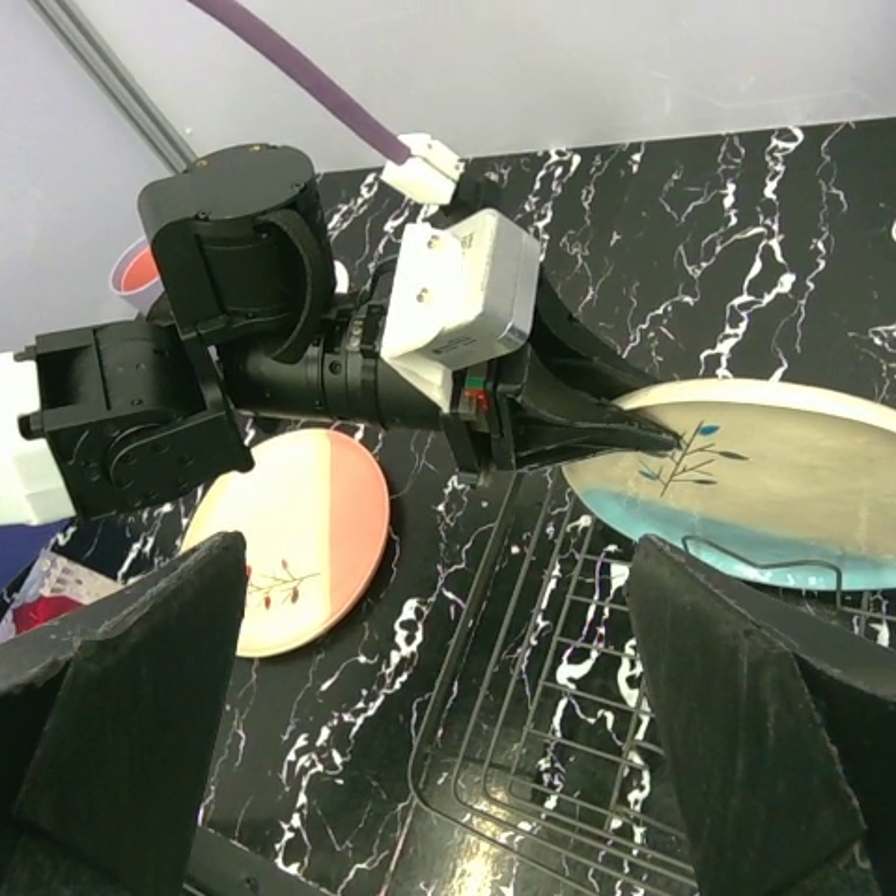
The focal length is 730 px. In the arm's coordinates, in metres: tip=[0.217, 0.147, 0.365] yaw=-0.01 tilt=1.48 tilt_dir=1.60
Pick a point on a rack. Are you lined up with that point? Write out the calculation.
Rack: at (536, 755)
Going straight down, the gripper lands at: (683, 811)
Offset right in the image ≈ -0.084 m
Offset up in the image ≈ 0.039 m
Image right, in the arm's axes = (cos(yaw), sin(yaw)) = (cos(-0.01), sin(-0.01)) = (1.000, -0.010)
Image up, in the arm's axes = (-sin(yaw), cos(yaw)) = (0.010, 1.000)
Move = offset right × image right + offset up × image up = -0.084 × (1.000, -0.010) + 0.039 × (0.010, 1.000) = (-0.084, 0.040) m
Goal = tip + move = (0.217, 0.147) + (-0.084, 0.040) = (0.133, 0.187) m
Distance to move = √((-0.084)² + 0.040²) = 0.093 m
Lined up (within 0.02 m)? 0.093 ≥ 0.02, so no
